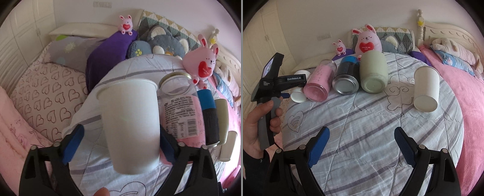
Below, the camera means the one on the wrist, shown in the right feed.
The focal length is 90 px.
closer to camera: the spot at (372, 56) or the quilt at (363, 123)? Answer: The quilt at (363, 123).
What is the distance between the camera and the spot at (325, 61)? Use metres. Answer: About 0.253 metres.
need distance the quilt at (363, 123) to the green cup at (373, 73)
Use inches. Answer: About 4.0 inches.
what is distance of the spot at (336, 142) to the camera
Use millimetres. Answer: About 154 millimetres.
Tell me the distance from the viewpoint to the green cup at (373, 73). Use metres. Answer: About 0.182 metres.
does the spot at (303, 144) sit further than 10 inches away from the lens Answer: Nope.
